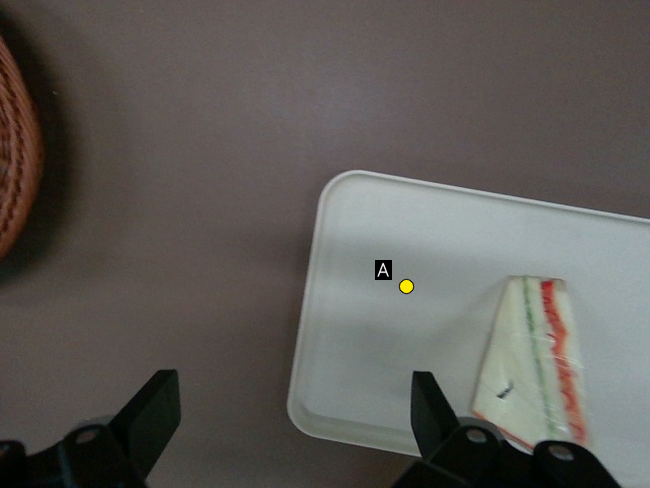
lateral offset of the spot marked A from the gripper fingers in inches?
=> 3.4 in right
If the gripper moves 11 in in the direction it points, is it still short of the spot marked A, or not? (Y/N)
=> N
